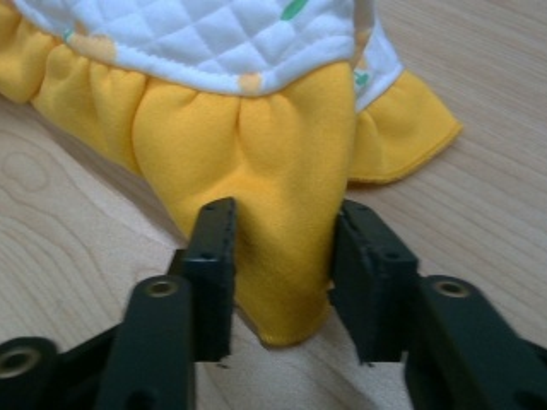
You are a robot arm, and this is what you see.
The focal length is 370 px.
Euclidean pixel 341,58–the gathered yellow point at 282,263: 51 millimeters
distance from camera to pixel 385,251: 74 millimeters
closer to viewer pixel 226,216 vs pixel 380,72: pixel 226,216
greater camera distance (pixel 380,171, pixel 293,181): pixel 380,171
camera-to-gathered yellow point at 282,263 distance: 88 millimeters
